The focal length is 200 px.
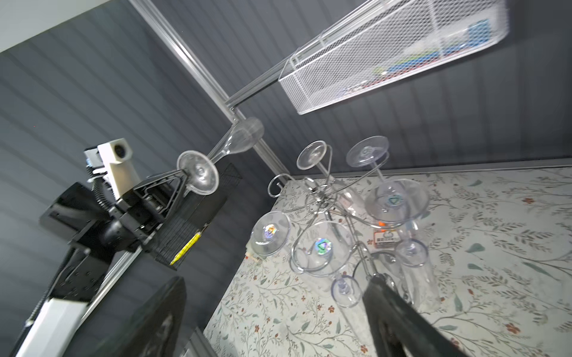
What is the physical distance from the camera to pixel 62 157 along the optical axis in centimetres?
57.5

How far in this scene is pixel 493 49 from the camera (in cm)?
37.6

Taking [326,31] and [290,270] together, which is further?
[290,270]

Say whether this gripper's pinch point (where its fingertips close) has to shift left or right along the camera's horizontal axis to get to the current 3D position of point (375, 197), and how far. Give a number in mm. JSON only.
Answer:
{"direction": "right", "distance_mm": 136}

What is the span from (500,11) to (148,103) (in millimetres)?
882

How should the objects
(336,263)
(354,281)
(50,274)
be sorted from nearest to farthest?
(336,263) → (354,281) → (50,274)

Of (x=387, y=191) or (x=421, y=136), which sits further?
(x=421, y=136)

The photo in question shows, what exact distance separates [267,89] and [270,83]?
0.066 meters

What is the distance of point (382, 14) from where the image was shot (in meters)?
0.389

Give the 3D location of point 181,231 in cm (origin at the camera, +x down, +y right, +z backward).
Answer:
(19.8, -34.6, -73.9)

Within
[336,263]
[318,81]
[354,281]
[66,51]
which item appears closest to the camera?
[336,263]

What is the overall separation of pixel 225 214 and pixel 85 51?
69.5cm

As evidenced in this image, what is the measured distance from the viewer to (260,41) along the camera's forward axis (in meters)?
0.609

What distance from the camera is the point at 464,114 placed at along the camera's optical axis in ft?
1.571

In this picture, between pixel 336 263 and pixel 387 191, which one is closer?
pixel 336 263

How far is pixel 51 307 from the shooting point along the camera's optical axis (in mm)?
302

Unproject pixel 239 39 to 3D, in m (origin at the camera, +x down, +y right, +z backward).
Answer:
(-0.402, -0.114, -0.639)

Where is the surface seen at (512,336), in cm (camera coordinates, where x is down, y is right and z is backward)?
(24.8, 38.6, -32.6)

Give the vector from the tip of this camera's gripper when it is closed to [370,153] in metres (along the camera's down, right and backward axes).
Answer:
(-0.083, 0.159, -0.239)

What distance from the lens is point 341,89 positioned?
1.504 ft

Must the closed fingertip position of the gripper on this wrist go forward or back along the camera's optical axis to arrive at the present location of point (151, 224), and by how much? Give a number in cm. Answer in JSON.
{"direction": "forward", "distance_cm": 21.6}

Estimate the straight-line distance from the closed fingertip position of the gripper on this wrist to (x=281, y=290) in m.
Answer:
0.642

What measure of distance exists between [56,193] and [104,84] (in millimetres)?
337

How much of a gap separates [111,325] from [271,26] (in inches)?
38.24

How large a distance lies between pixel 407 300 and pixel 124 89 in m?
0.978

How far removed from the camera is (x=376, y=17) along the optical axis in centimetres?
40.0

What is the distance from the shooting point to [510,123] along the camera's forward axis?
44.7 cm
